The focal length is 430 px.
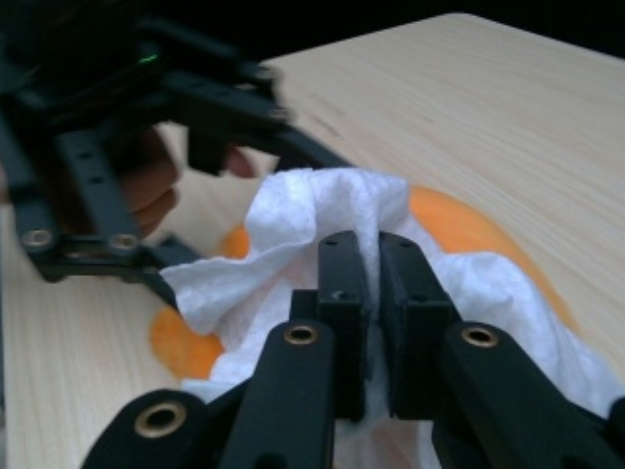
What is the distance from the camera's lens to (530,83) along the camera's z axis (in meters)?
0.419

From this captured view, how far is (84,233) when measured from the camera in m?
0.149

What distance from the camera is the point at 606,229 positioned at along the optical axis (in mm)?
260

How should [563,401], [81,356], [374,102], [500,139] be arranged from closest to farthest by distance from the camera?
[563,401], [81,356], [500,139], [374,102]

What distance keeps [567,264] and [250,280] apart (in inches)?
8.26

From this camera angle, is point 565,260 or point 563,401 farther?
point 565,260

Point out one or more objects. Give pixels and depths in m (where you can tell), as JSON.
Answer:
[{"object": "crumpled white wipe", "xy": [290, 229], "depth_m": 0.106}, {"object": "plush toy", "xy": [469, 229]}]

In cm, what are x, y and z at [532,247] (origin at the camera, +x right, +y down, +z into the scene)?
(13.3, 0.8, 25.3)

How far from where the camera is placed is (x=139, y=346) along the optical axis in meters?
0.221

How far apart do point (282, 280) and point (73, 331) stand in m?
0.175

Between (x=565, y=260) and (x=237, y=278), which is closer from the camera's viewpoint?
(x=237, y=278)

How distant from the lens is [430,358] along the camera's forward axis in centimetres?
7.5

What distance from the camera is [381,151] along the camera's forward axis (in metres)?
0.343

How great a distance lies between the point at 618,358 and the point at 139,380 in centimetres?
22.9

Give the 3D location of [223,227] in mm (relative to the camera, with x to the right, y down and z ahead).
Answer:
(-59, -5, 287)

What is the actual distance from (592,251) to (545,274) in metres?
0.039

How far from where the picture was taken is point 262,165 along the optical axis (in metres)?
0.338

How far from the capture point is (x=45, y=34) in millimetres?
138
